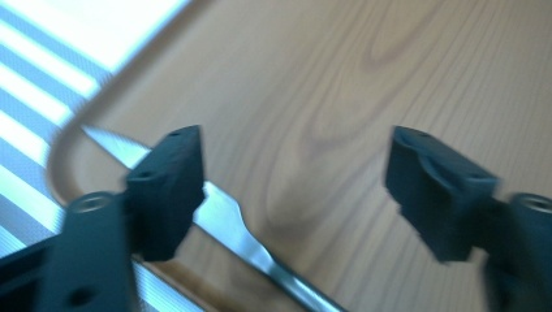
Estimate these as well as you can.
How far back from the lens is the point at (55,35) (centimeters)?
I'd estimate 19 centimeters.
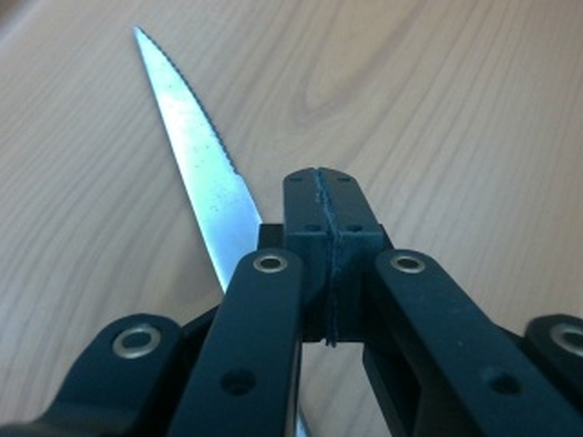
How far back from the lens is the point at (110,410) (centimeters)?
I'd estimate 5 centimeters.
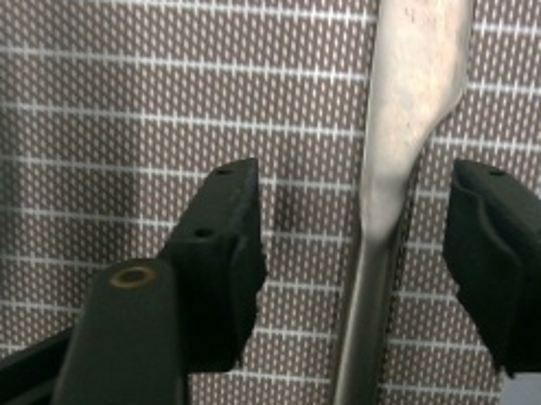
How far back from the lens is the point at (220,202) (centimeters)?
I'd estimate 8 centimeters.
